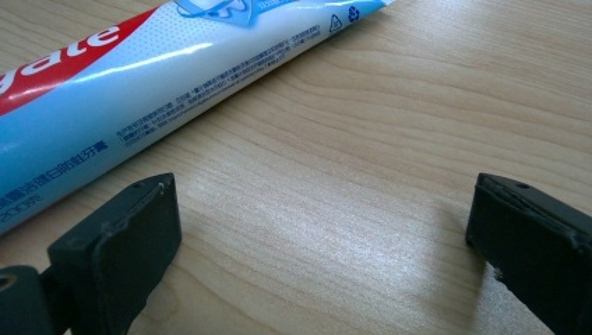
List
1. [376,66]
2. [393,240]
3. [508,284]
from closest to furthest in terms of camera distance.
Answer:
1. [508,284]
2. [393,240]
3. [376,66]

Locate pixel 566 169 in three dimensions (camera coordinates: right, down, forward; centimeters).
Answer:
(9.9, 0.1, 11.0)

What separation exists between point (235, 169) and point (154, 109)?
0.033 m

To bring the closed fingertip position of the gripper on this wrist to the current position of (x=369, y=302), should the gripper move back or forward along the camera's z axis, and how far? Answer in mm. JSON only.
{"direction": "back", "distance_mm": 21}

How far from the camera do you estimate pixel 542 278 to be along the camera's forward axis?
6.2cm

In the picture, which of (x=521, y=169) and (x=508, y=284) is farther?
(x=521, y=169)

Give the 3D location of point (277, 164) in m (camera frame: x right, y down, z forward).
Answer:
(-0.007, -0.001, 0.112)

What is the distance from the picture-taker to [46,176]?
0.087 m

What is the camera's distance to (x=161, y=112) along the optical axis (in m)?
0.099

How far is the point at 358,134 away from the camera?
11.7cm

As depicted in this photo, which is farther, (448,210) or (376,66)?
(376,66)

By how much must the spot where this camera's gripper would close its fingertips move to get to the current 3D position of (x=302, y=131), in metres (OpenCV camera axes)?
(-0.006, -0.020, 0.006)

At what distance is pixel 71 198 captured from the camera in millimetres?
107

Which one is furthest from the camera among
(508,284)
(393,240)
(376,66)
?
(376,66)

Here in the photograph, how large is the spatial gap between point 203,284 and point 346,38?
0.390 ft

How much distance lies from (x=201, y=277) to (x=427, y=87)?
0.114 meters

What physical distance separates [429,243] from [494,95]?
0.237 feet

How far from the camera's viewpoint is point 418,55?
0.135 metres

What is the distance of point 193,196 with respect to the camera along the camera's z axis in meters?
0.107

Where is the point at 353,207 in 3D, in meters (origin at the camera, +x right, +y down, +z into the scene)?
(0.020, 0.014, 0.104)

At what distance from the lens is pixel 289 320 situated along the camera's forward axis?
0.089 meters

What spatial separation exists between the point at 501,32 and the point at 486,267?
0.112m

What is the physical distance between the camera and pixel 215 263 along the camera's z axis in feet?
0.317

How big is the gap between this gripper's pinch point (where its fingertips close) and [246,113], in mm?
41

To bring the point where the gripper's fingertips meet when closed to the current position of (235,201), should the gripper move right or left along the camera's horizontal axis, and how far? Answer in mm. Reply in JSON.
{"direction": "left", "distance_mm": 30}

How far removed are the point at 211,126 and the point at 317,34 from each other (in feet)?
0.187
